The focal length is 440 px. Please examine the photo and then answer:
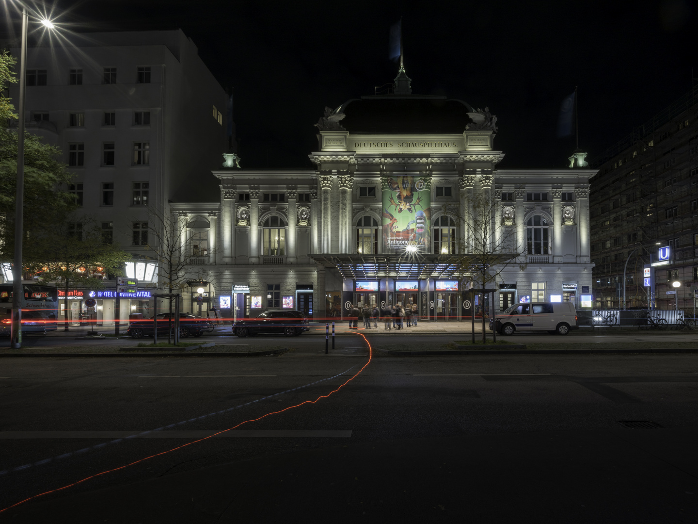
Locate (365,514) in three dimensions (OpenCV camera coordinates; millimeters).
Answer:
(127, 1999, 3479)

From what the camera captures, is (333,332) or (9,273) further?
(9,273)

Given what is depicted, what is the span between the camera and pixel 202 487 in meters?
4.00

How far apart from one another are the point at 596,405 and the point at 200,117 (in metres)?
54.2

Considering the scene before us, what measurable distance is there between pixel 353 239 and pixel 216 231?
14490 mm

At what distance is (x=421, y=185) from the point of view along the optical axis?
44.3 m

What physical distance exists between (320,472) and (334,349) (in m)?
13.6

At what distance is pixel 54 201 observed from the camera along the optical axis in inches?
1057

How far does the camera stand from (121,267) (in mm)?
38146

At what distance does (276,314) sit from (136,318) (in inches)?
472

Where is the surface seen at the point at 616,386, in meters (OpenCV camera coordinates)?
(5.69, 2.64, 9.41)

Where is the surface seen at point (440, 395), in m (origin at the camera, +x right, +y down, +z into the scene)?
(1.80, 2.63, 8.69)

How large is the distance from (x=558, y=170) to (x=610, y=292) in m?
37.8

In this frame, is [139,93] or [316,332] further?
[139,93]

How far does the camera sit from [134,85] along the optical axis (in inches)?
1766

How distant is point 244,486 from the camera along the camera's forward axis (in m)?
3.98

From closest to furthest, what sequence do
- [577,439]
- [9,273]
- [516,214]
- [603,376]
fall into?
[577,439] → [603,376] → [9,273] → [516,214]

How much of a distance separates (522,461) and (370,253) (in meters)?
37.1

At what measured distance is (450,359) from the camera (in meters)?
14.5

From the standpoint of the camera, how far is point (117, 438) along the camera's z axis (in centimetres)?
597

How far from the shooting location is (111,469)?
4813 mm

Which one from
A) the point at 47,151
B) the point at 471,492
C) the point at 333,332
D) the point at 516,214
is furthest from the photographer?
the point at 516,214

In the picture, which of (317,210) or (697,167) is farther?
(697,167)
